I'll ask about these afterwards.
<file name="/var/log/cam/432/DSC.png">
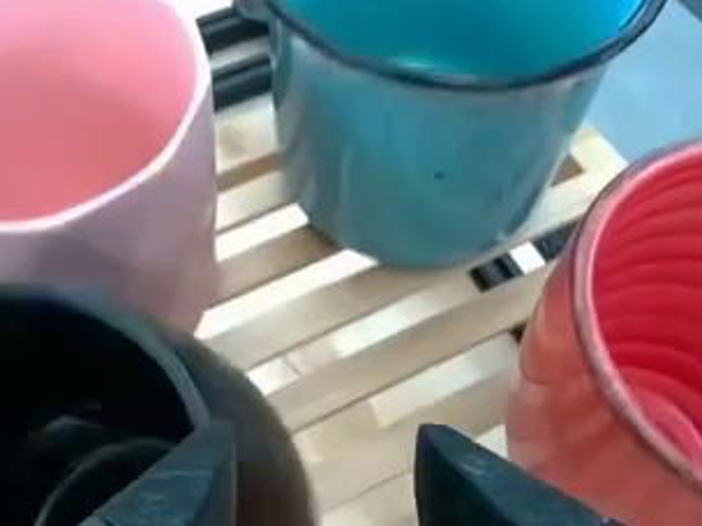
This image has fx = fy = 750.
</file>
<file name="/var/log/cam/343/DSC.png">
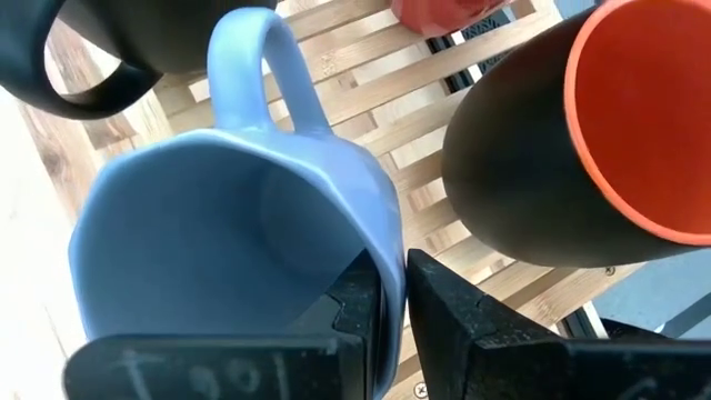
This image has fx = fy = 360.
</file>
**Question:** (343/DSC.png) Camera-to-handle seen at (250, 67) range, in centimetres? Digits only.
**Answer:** 8.5

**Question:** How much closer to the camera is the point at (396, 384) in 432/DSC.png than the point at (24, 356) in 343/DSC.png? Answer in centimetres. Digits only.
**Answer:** 6.5

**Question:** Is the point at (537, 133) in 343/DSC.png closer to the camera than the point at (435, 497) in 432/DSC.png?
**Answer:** no

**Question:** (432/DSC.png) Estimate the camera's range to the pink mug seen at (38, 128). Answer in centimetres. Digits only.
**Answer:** 20.0

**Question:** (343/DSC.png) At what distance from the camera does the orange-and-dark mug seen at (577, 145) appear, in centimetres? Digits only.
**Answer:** 11.2

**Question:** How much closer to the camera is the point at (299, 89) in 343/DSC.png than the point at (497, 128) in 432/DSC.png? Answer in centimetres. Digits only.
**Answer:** 7.9

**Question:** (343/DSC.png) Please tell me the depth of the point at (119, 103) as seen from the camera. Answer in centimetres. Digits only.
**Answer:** 15.3

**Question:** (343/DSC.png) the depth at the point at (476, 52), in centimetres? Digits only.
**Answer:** 23.4

